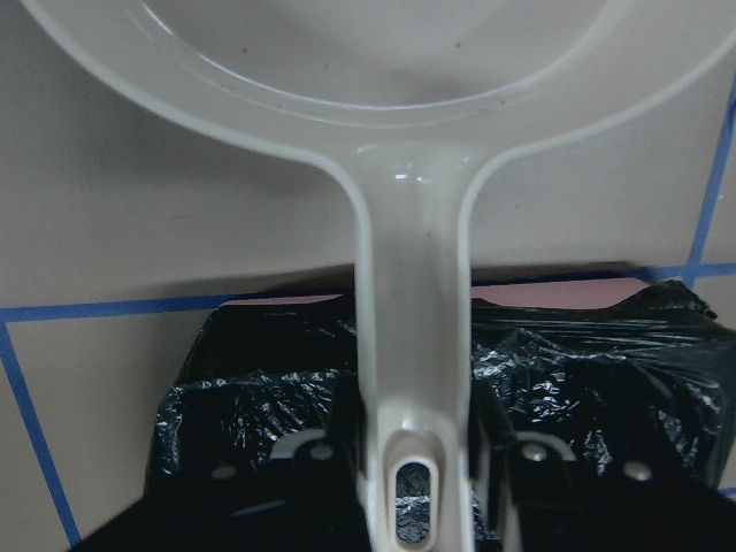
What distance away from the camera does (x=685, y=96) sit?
1.134 ft

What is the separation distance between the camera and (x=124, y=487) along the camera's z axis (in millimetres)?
412

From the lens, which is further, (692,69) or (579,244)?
(579,244)

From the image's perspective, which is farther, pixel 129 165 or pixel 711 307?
pixel 711 307

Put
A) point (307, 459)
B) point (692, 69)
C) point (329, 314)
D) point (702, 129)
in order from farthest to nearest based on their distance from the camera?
point (702, 129)
point (329, 314)
point (692, 69)
point (307, 459)

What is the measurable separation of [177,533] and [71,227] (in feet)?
0.959

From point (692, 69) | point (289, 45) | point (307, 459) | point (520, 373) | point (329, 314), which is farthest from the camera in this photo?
point (329, 314)

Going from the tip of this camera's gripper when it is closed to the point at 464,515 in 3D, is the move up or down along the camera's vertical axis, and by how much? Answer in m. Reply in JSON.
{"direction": "down", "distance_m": 0.029}

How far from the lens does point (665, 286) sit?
0.353 meters

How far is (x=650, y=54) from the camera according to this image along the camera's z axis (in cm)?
15.8

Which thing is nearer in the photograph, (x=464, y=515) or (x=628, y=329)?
(x=464, y=515)

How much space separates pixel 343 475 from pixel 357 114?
0.131 meters

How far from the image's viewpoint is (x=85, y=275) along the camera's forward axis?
1.112 ft

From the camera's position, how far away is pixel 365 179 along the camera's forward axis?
0.146 meters

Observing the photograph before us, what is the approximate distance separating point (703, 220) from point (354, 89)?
30.8 centimetres

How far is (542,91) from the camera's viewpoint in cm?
18.0

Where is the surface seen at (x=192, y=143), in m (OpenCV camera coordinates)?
(-0.108, -0.077, 0.315)

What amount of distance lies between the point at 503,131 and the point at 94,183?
0.259m

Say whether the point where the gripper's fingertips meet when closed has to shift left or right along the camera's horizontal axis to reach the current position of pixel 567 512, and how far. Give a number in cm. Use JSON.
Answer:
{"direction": "right", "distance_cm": 1.7}

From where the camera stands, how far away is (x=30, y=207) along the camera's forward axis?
31.7cm

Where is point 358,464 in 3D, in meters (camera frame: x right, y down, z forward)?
(-0.005, 0.049, 0.138)

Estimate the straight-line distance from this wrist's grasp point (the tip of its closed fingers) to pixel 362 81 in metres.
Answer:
0.117

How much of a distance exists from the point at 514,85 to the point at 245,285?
22.6 cm

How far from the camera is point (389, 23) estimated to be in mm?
190

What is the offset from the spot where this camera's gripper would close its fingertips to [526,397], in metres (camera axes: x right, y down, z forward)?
(0.068, 0.028, 0.131)

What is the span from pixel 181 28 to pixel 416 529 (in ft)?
0.583

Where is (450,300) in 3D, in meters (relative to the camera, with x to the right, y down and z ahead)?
(0.020, 0.007, 0.148)
